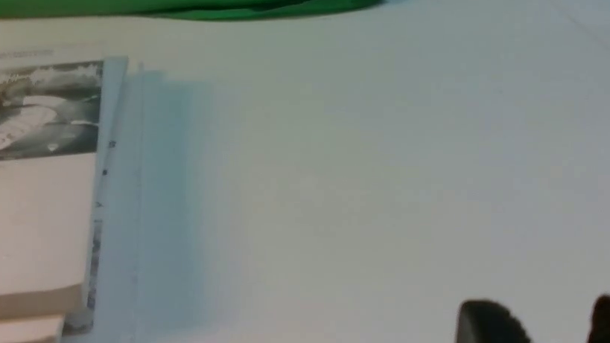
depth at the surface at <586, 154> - 33.8 cm
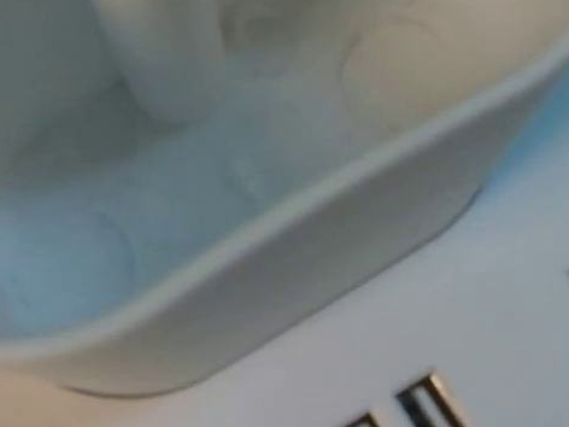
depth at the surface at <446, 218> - 11.9 cm
